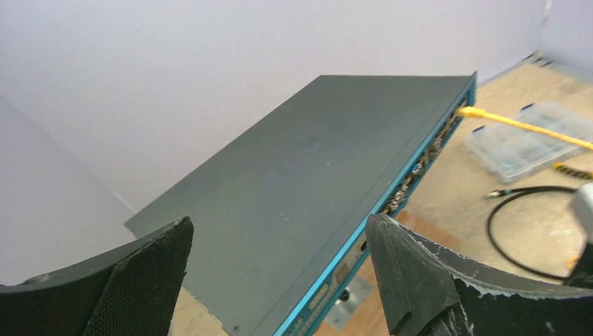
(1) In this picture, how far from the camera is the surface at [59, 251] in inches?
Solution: 19.7
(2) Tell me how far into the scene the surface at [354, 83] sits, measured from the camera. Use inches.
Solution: 20.8
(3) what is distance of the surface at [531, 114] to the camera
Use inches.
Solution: 25.3
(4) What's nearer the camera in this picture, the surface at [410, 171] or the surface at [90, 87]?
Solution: surface at [410, 171]
